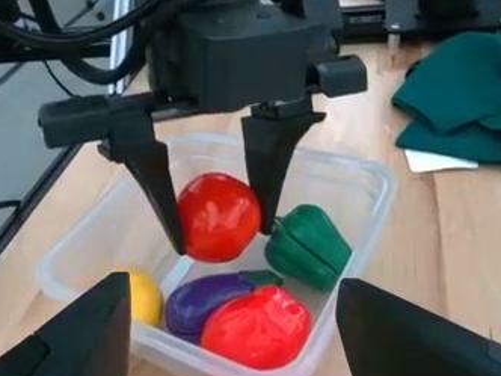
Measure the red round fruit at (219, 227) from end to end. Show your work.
Real size ~ 5.3 cm
Edges: (219, 172), (219, 261)
Apparent size = 261 - 172 = 89 px
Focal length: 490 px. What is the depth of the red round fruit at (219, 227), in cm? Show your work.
Depth = focal length * real size / apparent size = 490 * 5.3 / 89 = 29.2 cm
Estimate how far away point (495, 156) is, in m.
0.379
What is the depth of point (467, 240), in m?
0.329
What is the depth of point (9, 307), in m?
0.359
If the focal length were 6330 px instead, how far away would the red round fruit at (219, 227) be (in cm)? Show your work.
Depth = focal length * real size / apparent size = 6330 * 5.3 / 89 = 377.0 cm
